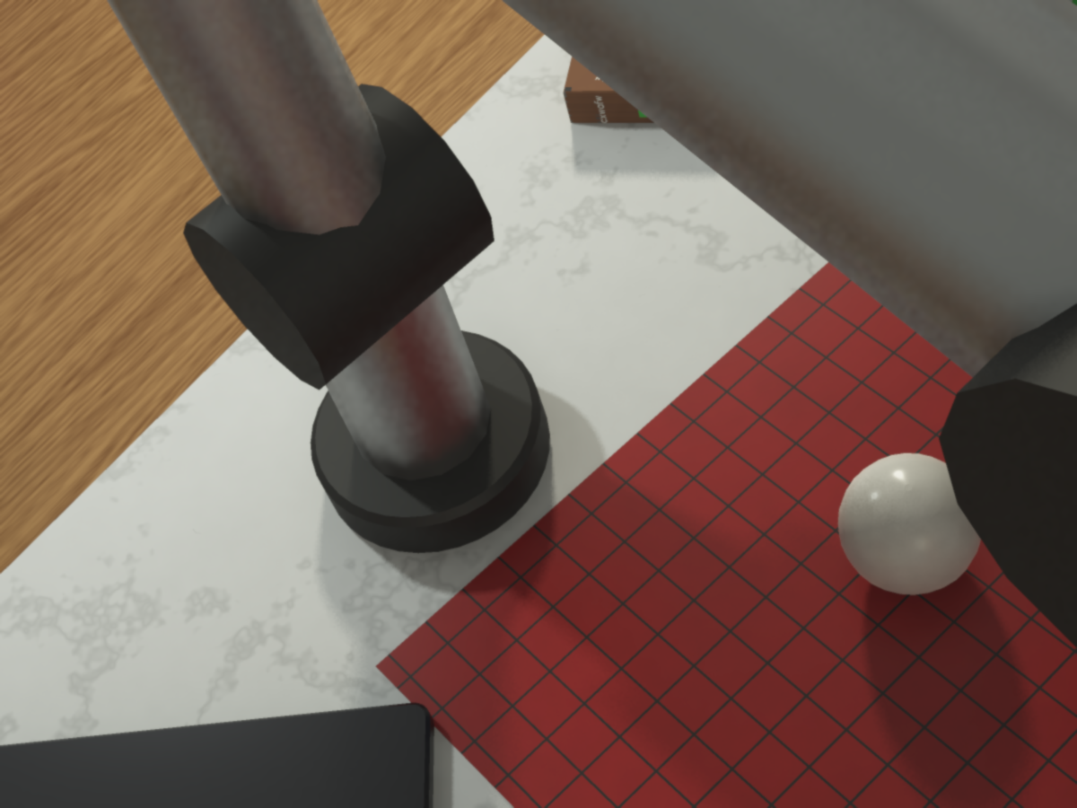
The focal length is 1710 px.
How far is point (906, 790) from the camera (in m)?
0.787
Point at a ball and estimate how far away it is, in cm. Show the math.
Pixel: (906, 525)
Edge pixels: (874, 463), (933, 590)
Size in the image = √((933 - 874)² + (590 - 463)²) = 140 px
Actual size ≈ 6.6 cm
Distance from the camera = focal length · actual size / size in the image = 1710 · 6.6 / 140 = 80.6 cm
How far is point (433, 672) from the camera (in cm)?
86.8
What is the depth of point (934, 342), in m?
0.367
